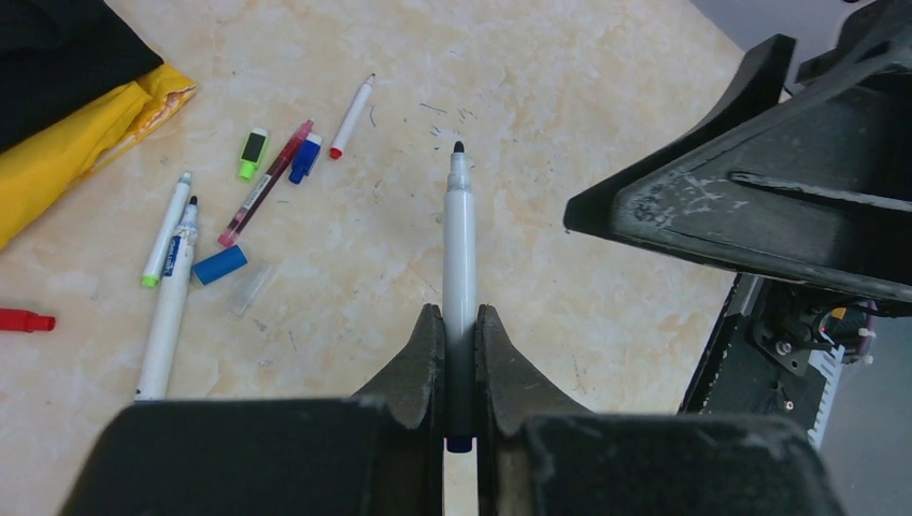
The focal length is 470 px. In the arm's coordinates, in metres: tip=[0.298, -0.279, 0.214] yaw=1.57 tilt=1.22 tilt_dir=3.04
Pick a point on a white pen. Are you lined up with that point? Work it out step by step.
White pen: pixel (459, 242)
Going straight down, the gripper lands at: (463, 318)
Gap right in the picture ≈ -0.008 m
Gap up in the picture ≈ 0.015 m
Picture right, in the arm's axes = (cos(yaw), sin(yaw)) = (cos(1.57), sin(1.57)) = (0.001, 1.000)
Picture up, in the arm's axes = (-sin(yaw), cos(yaw)) = (-1.000, 0.001)
Move = gap right * picture right + gap up * picture up = -0.008 * (0.001, 1.000) + 0.015 * (-1.000, 0.001) = (-0.015, -0.008) m
Target = tip + move = (0.298, -0.279) + (-0.015, -0.008) = (0.283, -0.287) m
Distance to move = sqrt((-0.015)^2 + (-0.008)^2) = 0.017 m
Lined up (within 0.02 m)? 0.017 < 0.02, so yes
